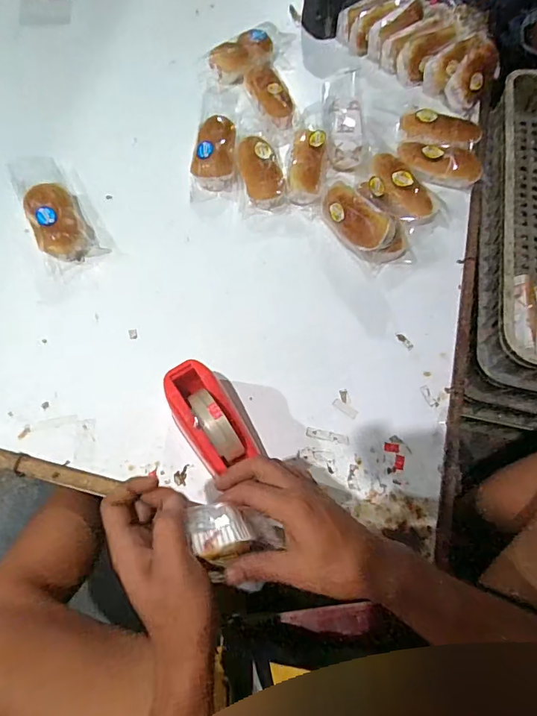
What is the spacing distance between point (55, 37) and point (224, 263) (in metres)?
0.71

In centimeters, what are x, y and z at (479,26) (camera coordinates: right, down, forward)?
(49.5, -77.6, 103.0)

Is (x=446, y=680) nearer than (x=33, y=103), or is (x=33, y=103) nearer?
(x=446, y=680)

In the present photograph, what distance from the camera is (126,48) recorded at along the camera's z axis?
956 millimetres

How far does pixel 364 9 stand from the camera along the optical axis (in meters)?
0.93

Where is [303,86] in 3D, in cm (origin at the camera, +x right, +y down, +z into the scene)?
(6.9, -54.4, 87.9)

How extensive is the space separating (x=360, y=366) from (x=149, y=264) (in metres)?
0.38

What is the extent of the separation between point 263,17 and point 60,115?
0.52 metres

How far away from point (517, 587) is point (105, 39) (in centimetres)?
124.4

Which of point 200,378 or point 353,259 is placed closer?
point 200,378

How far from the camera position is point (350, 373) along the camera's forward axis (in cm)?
66.3

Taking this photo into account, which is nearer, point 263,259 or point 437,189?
point 263,259

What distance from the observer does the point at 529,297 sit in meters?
0.66

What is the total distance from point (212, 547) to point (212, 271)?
0.48 m

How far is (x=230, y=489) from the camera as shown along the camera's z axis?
1.232 feet

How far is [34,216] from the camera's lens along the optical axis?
2.291 feet

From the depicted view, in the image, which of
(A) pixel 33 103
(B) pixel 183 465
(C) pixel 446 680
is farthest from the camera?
(A) pixel 33 103

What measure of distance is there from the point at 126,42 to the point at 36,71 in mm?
201

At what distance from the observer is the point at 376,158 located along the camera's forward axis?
77.5 cm

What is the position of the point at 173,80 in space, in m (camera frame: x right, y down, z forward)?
(-0.197, -0.575, 0.913)

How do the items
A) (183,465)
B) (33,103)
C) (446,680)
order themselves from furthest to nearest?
(33,103)
(183,465)
(446,680)

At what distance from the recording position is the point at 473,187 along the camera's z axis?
2.652 feet

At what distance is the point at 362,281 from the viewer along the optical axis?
705 mm
